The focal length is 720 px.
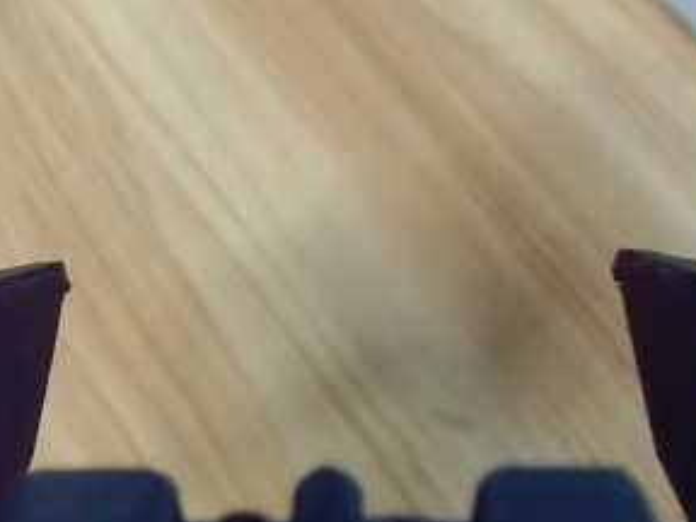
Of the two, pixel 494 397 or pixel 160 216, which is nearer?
pixel 494 397

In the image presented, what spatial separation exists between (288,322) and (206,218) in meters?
0.049

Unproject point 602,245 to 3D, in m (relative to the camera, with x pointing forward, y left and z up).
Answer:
(0.246, -0.086, 0.005)

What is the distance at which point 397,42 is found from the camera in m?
0.274

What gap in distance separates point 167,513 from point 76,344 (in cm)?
21.0

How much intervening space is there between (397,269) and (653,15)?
5.21 inches

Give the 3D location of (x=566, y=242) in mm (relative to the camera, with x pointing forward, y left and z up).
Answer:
(247, -74, 6)

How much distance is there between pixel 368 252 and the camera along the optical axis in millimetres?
251

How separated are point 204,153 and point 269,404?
0.315 ft

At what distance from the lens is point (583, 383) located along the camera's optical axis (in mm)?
233

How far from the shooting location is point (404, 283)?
246mm

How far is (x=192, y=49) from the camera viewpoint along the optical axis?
0.279 meters

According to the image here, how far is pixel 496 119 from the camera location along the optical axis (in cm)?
26.2

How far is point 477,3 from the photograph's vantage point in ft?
0.905

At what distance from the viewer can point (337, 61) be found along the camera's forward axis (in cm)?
27.3

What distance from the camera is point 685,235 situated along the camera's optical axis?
0.803ft

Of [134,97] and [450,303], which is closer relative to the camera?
[450,303]

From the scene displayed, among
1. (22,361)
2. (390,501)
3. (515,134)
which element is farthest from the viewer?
(515,134)

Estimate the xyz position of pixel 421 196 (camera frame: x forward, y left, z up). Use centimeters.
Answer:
(25.5, -2.6, 2.2)

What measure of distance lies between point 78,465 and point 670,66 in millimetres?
249

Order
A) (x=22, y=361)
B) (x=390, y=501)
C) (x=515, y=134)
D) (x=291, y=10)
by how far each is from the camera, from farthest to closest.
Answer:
(x=291, y=10) → (x=515, y=134) → (x=390, y=501) → (x=22, y=361)

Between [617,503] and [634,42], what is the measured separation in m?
0.246

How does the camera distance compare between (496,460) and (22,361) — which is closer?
(22,361)
